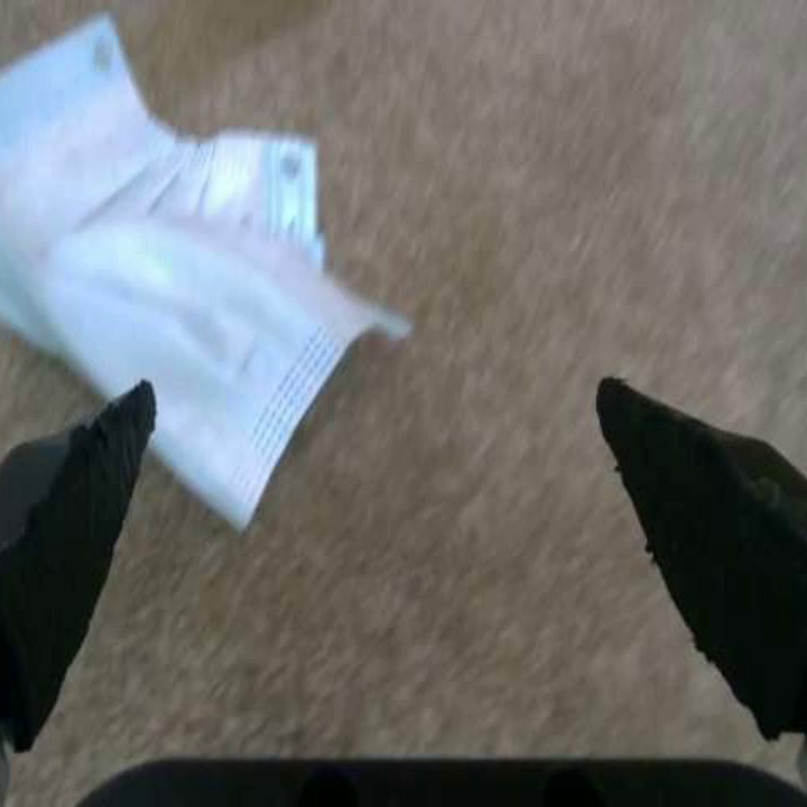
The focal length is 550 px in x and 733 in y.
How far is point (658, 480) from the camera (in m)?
0.105
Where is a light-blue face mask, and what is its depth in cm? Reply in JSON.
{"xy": [141, 250], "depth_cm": 14.5}
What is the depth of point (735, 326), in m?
0.203
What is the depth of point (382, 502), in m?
0.156
